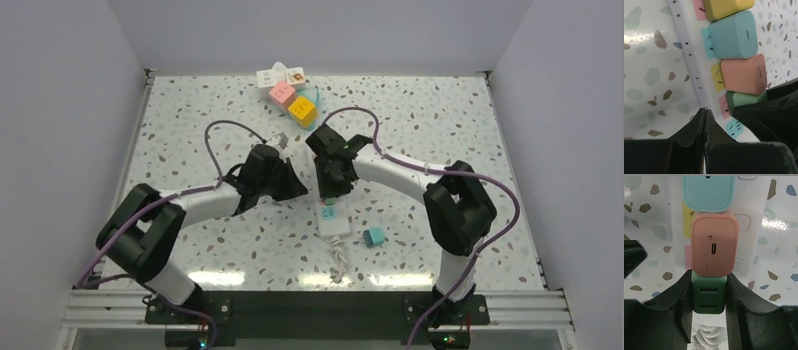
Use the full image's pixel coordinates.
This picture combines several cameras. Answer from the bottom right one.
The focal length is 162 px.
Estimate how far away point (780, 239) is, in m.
0.17
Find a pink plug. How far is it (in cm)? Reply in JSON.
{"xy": [713, 245], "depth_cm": 9.6}
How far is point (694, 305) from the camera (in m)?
0.07
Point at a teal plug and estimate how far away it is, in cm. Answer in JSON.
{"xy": [708, 177], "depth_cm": 8.2}
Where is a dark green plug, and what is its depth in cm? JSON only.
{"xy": [708, 297], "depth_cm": 11.1}
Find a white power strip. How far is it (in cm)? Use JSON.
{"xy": [756, 202], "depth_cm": 14.6}
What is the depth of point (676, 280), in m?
0.21
